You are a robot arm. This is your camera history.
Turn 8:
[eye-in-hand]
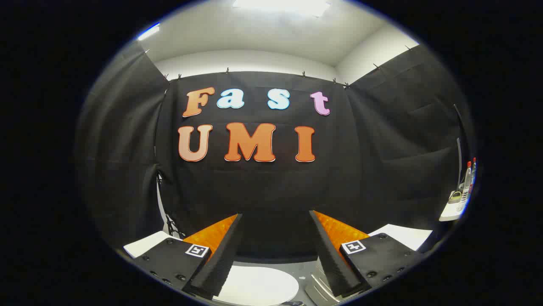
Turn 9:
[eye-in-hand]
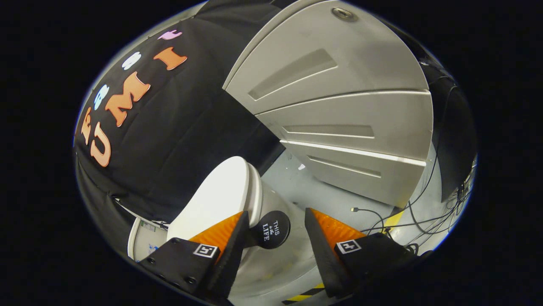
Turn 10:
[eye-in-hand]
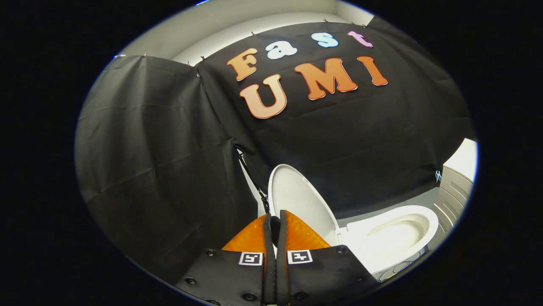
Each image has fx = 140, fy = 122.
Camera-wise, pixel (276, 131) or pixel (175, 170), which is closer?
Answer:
pixel (175, 170)
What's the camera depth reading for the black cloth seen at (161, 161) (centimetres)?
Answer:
53.7
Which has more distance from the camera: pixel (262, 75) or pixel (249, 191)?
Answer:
pixel (249, 191)
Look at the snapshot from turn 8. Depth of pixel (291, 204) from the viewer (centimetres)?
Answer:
105.3
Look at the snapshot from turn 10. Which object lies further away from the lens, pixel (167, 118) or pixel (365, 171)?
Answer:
pixel (365, 171)
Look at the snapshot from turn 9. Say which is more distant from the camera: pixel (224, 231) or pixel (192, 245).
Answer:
pixel (224, 231)
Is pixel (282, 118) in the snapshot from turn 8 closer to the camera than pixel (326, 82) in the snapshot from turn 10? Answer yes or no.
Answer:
no
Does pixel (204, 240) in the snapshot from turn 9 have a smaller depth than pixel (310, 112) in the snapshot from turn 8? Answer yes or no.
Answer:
yes
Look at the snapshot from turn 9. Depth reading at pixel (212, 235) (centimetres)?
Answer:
8.5
